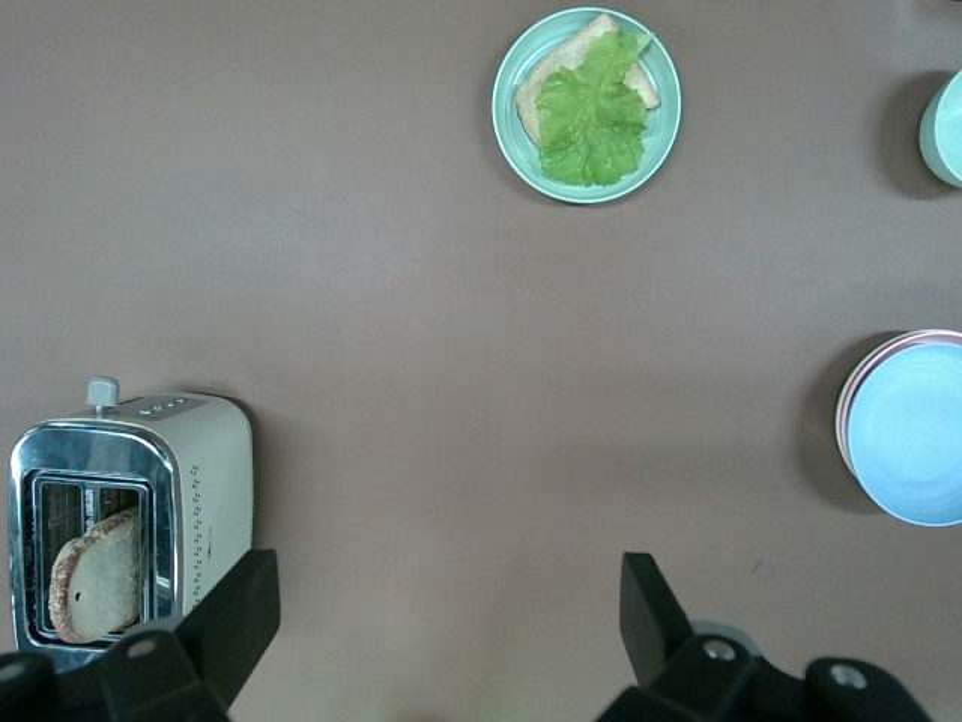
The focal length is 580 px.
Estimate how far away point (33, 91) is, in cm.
64.1
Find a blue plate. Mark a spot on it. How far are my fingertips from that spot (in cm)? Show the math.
Where the fingertips would meet: pixel (449, 587), depth: about 16.4 cm
Blue plate: pixel (907, 406), depth: about 64.8 cm
Ahead = object depth - fingertip depth = 64.8 - 16.4 = 48.4 cm
Right of the fingertips: about 48.3 cm
Down from the fingertips: about -1.8 cm
Distance = sqrt(ahead^2 + right^2 + down^2) = sqrt(48.4^2 + 48.3^2 + (-1.8)^2) = 68.4 cm
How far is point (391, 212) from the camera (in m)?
0.651
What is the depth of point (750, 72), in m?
0.631
